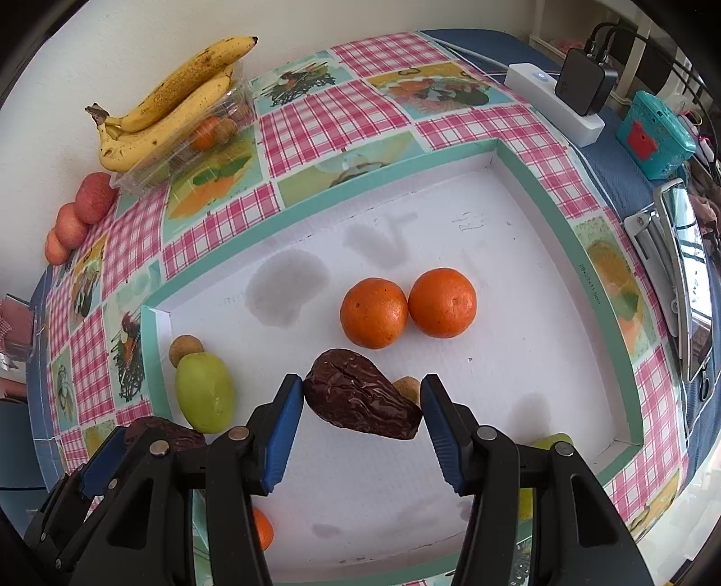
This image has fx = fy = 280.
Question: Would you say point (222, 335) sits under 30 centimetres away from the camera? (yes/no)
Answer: Yes

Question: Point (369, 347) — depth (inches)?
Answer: Depth: 5.4 inches.

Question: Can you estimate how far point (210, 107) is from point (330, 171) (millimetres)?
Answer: 134 millimetres or so.

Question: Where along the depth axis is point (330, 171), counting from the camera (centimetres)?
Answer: The depth is 18.5 centimetres.

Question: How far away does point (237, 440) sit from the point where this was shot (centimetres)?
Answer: 7.2 centimetres from the camera.

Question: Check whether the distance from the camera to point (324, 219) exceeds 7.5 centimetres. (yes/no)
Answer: Yes

